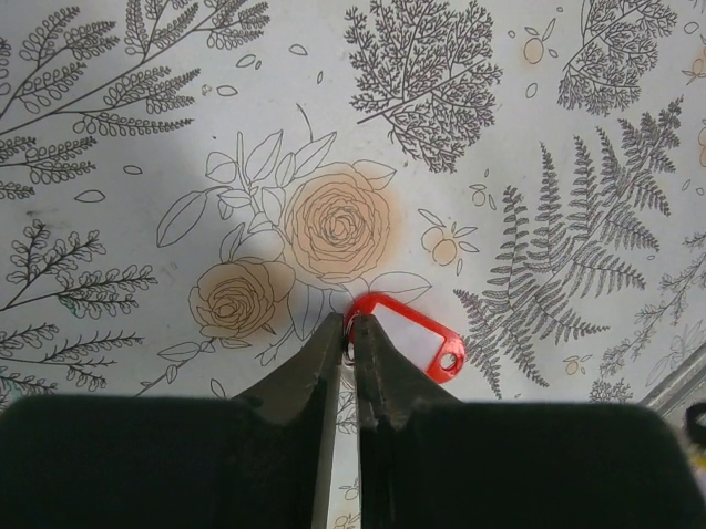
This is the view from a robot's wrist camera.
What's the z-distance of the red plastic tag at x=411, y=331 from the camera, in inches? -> 6.5 inches
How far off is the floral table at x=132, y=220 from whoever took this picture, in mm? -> 122 millimeters
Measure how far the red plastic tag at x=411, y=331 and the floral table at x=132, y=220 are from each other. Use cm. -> 10.2 centimeters
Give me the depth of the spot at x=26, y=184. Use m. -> 0.111 meters
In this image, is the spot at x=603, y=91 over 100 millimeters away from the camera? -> yes
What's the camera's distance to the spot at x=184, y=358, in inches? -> 5.3 inches
